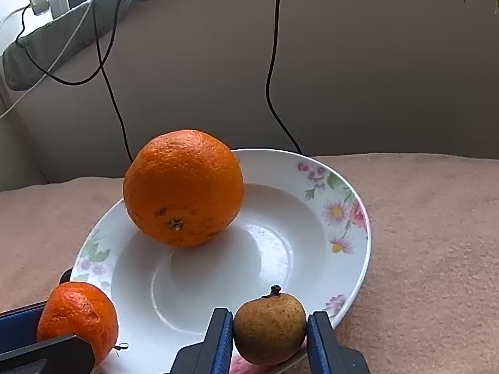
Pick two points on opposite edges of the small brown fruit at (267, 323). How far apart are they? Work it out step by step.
Real size ≈ 2.6 cm
Edge pixels: (253, 300), (289, 359)
Apparent size = sqrt((289 - 253)^2 + (359 - 300)^2) = 69 px
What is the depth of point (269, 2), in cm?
29.7
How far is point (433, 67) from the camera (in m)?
0.313
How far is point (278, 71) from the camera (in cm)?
35.2
